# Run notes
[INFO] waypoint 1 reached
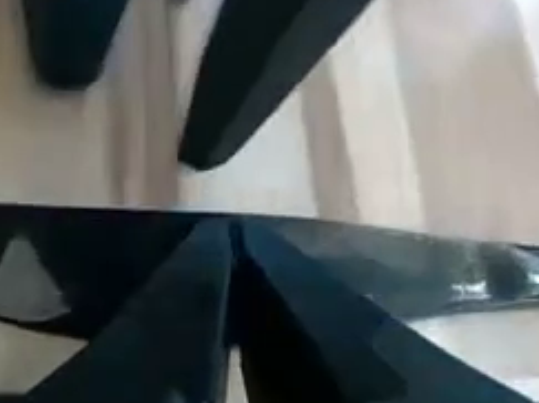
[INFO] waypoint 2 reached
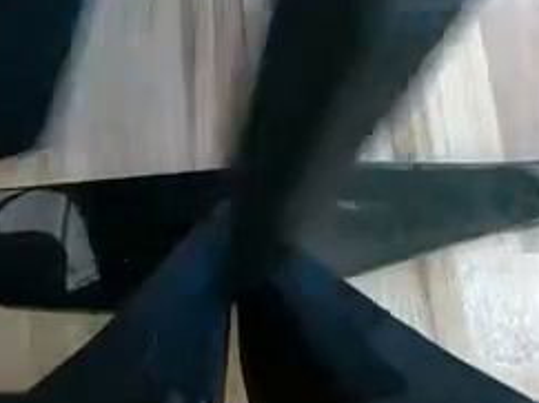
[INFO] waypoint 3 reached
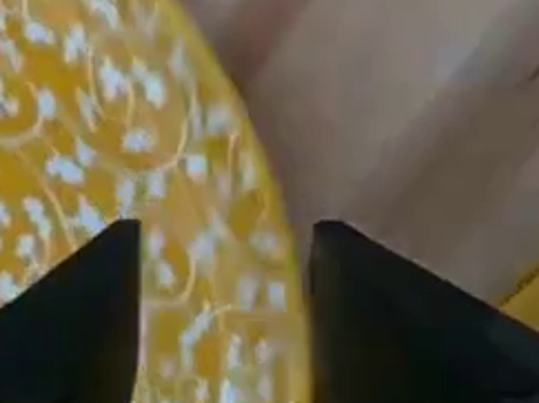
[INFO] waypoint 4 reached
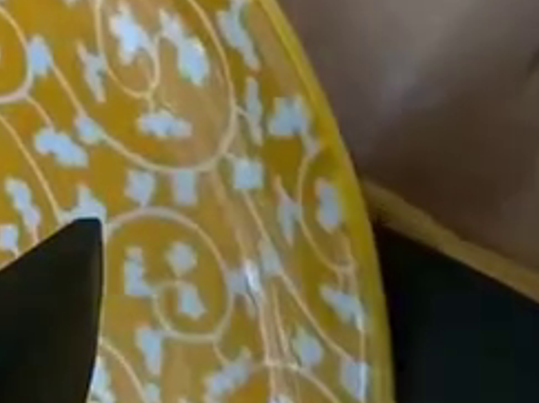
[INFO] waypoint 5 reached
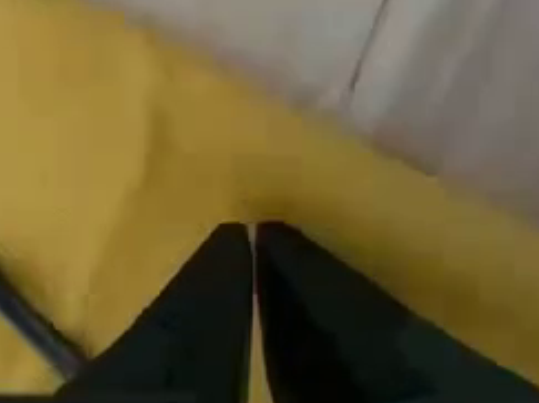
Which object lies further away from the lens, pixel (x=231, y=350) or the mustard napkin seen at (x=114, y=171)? The mustard napkin seen at (x=114, y=171).
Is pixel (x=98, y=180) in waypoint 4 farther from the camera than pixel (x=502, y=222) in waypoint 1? No.
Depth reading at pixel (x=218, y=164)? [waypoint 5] Around 11.9cm.
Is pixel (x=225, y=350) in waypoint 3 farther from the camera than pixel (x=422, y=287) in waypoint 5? Yes.
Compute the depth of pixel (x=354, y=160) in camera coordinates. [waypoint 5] Around 11.1cm.
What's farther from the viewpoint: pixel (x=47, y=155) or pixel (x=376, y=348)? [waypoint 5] Pixel (x=47, y=155).
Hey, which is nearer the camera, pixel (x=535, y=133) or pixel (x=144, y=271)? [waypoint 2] Pixel (x=144, y=271).
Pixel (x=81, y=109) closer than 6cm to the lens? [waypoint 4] No.
